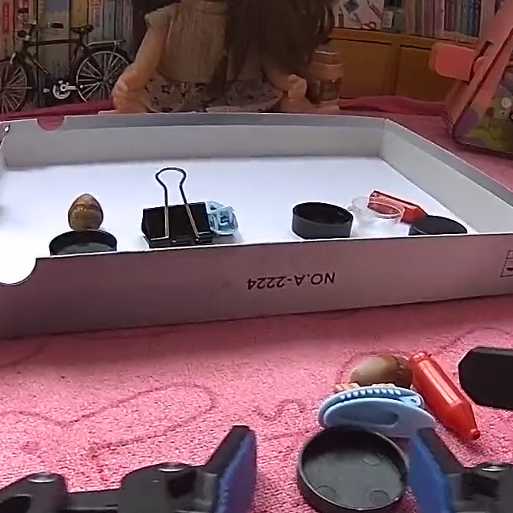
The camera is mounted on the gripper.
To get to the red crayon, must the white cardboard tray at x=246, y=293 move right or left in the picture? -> right
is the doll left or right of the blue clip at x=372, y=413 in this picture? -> left
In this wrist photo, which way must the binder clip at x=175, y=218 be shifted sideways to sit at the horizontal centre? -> right
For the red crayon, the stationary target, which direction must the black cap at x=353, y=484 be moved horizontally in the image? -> right
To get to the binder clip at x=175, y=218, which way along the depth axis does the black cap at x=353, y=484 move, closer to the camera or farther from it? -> farther
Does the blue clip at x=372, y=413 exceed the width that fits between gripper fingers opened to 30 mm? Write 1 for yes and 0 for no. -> 0
